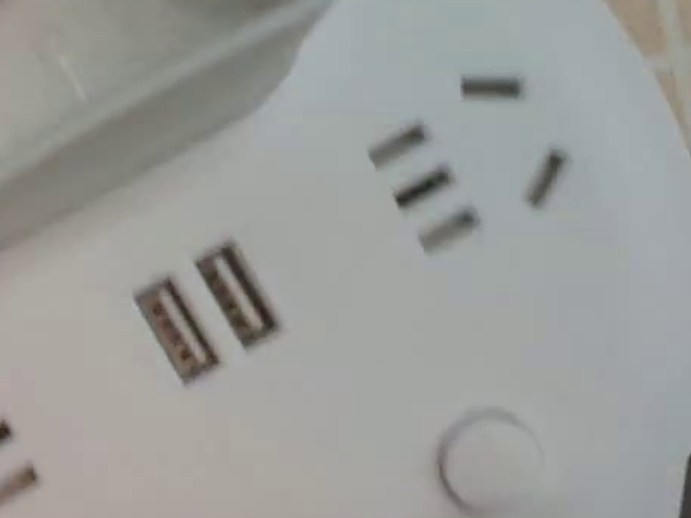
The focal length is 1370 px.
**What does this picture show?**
It shows a close-up of a white power strip or outlet panel with plug slots, USB ports and a round button.

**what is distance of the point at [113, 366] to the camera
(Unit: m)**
It's about 0.159 meters away.

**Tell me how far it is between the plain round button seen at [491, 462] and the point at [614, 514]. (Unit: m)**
~0.017 meters

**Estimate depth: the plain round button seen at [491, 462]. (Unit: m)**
The depth is 0.162 meters.

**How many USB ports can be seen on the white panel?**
There are two USB ports.

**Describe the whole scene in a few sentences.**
A white panel with a curved edge fills most of the view, with slots for electrical plugs, USB ports and a plain round button on it. A pale, raised or recessed section with a light rim is at the upper left. A bit of tan, tile-like surface shows at the upper right, and the image is slightly blurry.

